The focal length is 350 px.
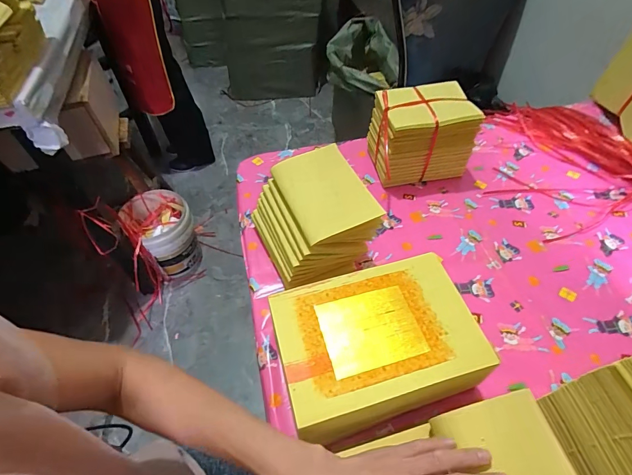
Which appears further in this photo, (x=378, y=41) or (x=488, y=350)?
(x=378, y=41)

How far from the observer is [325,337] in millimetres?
403

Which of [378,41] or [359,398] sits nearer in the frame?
[359,398]

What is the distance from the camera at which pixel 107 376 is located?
0.318 m

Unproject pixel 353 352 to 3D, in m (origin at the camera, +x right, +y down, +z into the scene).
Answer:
(0.042, 0.127, 0.391)

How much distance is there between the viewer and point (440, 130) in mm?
595

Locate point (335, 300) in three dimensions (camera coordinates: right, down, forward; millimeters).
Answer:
(24, 77, 436)

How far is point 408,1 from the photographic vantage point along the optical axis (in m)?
1.055

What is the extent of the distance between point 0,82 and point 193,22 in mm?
1795

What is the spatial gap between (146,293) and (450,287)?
1.248 m

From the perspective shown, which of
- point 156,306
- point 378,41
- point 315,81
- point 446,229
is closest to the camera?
point 446,229

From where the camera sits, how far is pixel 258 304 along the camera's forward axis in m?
0.534

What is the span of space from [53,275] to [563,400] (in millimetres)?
1507

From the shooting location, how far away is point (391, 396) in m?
0.362

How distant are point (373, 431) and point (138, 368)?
0.271m

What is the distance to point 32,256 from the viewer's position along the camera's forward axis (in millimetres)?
1232

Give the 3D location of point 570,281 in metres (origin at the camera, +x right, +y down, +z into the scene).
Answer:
(0.393, 0.068, 0.546)

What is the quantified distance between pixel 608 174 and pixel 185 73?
2.614 metres

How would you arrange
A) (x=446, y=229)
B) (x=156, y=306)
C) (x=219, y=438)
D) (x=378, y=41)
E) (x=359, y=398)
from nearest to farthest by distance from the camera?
(x=219, y=438), (x=359, y=398), (x=446, y=229), (x=156, y=306), (x=378, y=41)

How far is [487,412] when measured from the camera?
1.143 ft

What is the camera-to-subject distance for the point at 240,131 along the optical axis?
2040 millimetres

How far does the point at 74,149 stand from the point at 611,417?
4.428 ft

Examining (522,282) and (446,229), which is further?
(446,229)
